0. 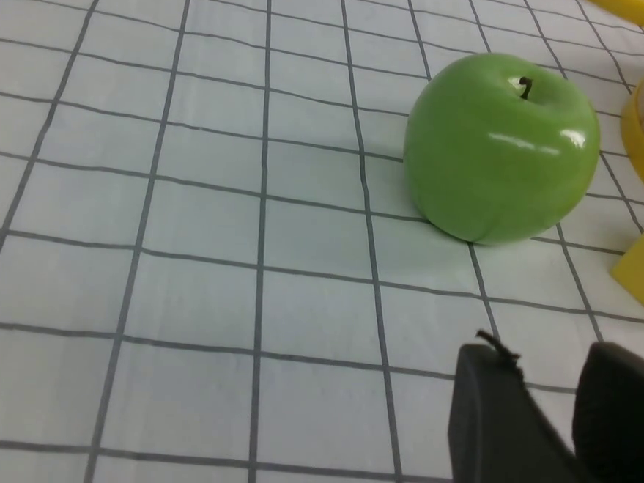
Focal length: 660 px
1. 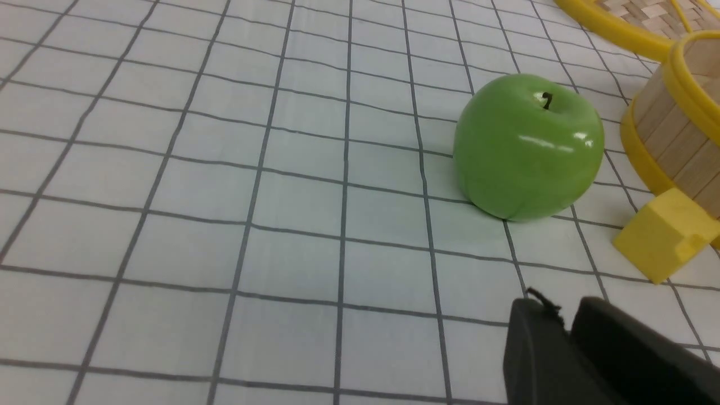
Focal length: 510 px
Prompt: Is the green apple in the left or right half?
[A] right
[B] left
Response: A

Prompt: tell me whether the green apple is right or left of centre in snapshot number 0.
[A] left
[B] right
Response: B

